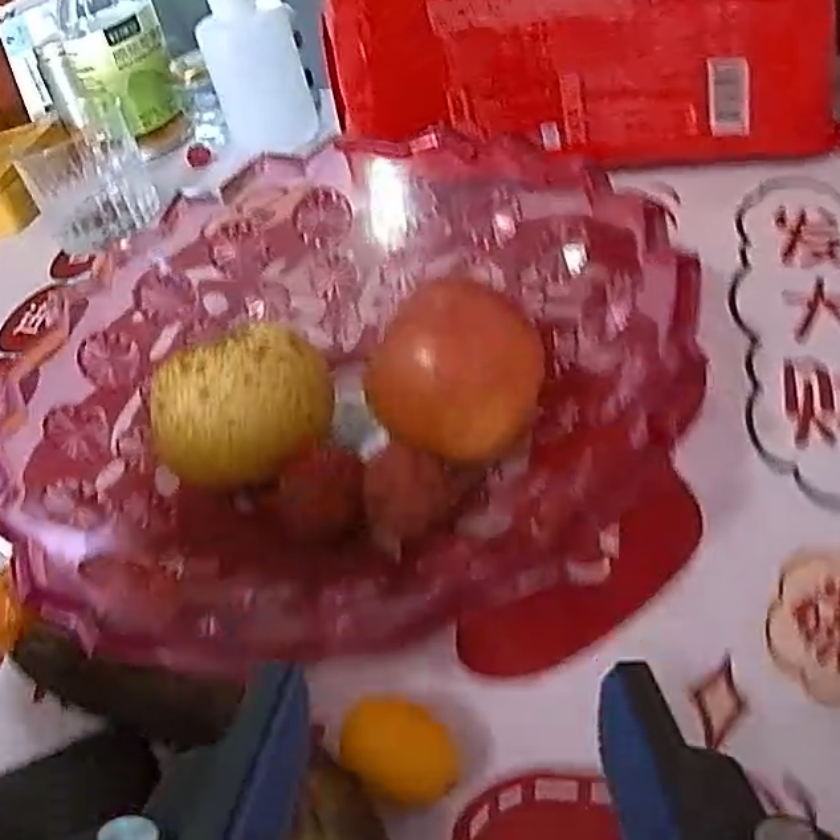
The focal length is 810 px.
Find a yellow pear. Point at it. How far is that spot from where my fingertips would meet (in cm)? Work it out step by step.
Where the fingertips would meet: pixel (458, 694), depth ≈ 12.9 cm
Yellow pear: pixel (241, 402), depth ≈ 28.3 cm
Ahead = object depth - fingertip depth = 28.3 - 12.9 = 15.4 cm
Right of the fingertips ≈ -7.6 cm
Down from the fingertips ≈ -6.1 cm
Total distance = √(ahead² + right² + down²) = √(15.4² + (-7.6)² + (-6.1)²) = 18.2 cm
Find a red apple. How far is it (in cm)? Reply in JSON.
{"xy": [453, 368], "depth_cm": 27.7}
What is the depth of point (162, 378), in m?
0.292
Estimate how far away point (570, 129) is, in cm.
40.5
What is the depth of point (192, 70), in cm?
51.0
